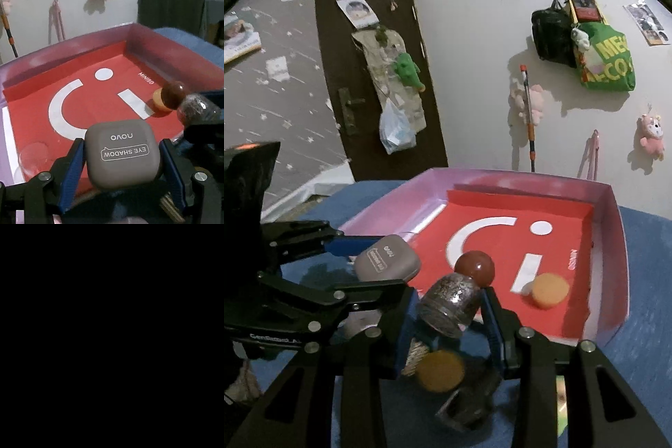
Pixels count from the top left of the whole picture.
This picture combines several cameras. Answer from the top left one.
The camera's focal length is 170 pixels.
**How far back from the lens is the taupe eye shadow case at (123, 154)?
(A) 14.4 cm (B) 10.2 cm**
B

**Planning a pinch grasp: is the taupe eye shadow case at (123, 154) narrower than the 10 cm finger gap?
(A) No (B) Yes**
B

